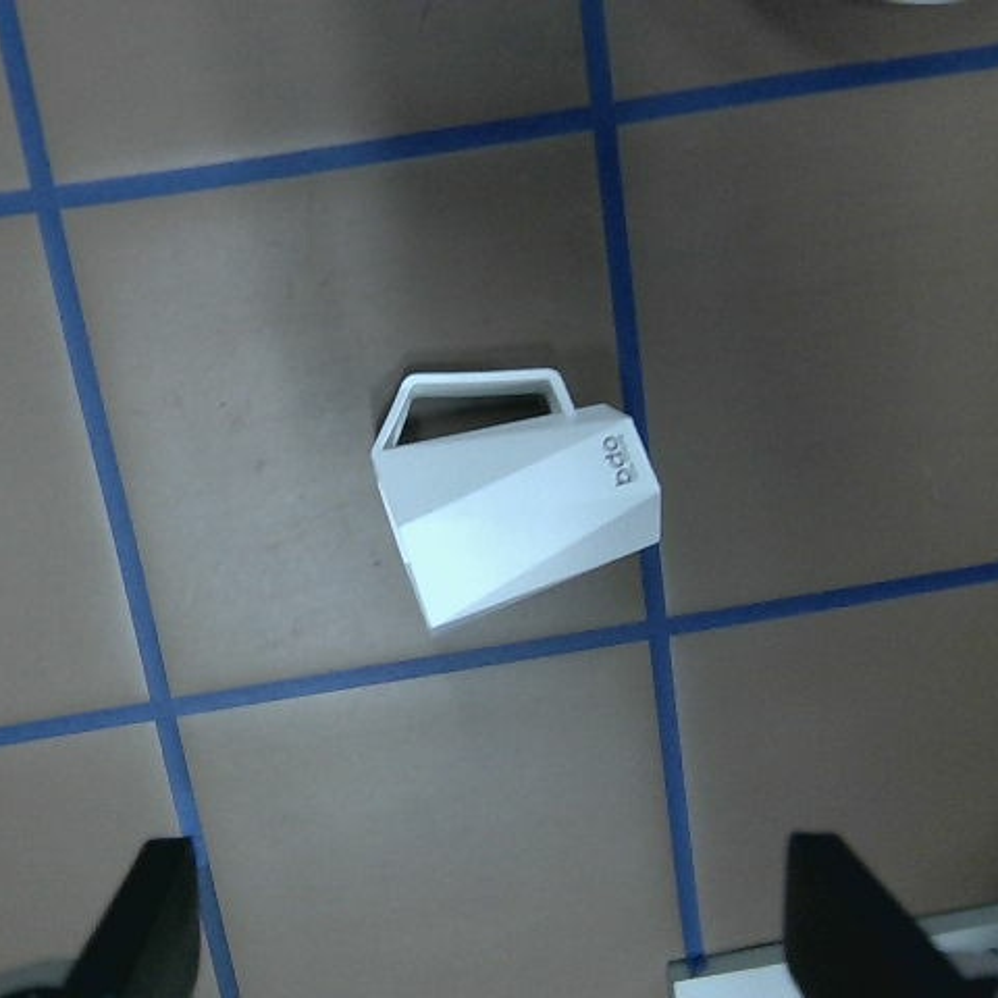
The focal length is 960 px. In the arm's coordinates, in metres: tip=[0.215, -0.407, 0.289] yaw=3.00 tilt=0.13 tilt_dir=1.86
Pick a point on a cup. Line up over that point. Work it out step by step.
Cup: pixel (516, 522)
Spot straight below the gripper: (424, 531)
Offset right in the image ≈ 0.036 m
Offset up in the image ≈ 0.001 m
Image right, in the arm's axes = (cos(yaw), sin(yaw)) = (cos(3.00), sin(3.00)) = (-0.990, 0.141)
Image up, in the arm's axes = (-sin(yaw), cos(yaw)) = (-0.141, -0.990)
Move = offset right × image right + offset up × image up = 0.036 × (-0.990, 0.141) + 0.001 × (-0.141, -0.990) = (-0.036, 0.004) m
Target = tip + move = (0.215, -0.407) + (-0.036, 0.004) = (0.179, -0.403) m
Distance to move = √((-0.036)² + 0.004²) = 0.036 m
Lined up to begin with (within 0.02 m)? 0.036 ≥ 0.02, so no
